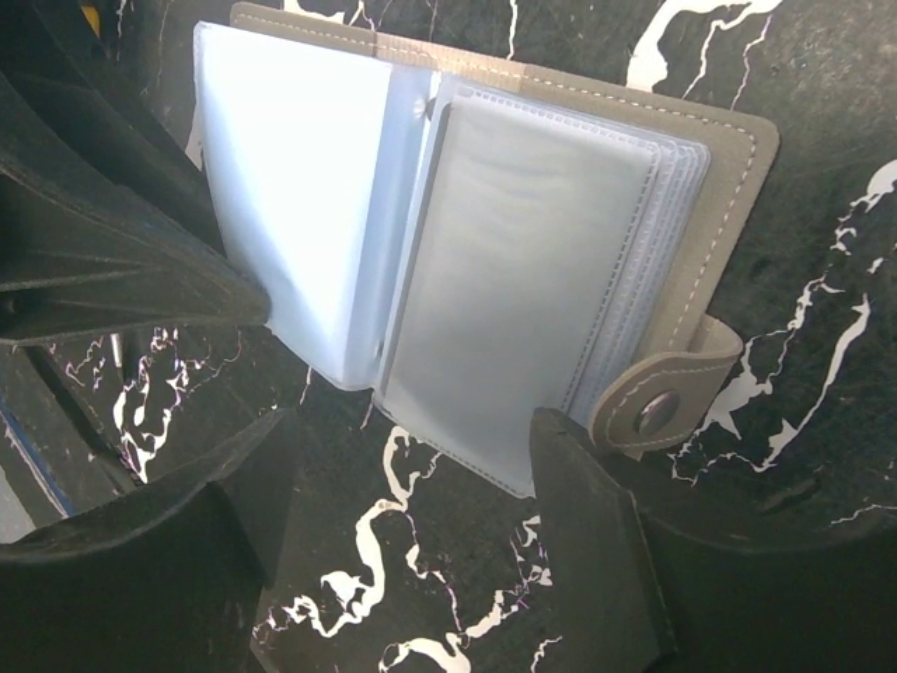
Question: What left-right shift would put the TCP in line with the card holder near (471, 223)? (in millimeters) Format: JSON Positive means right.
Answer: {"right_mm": 15}

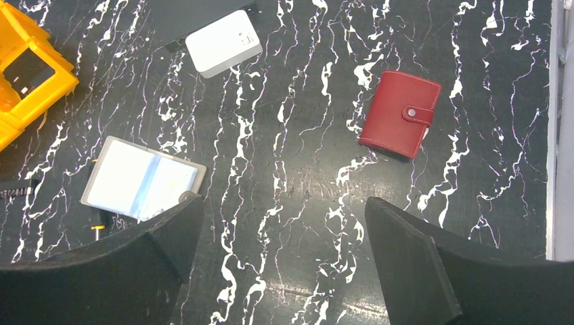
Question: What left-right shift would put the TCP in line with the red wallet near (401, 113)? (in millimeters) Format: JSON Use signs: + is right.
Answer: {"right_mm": 151}

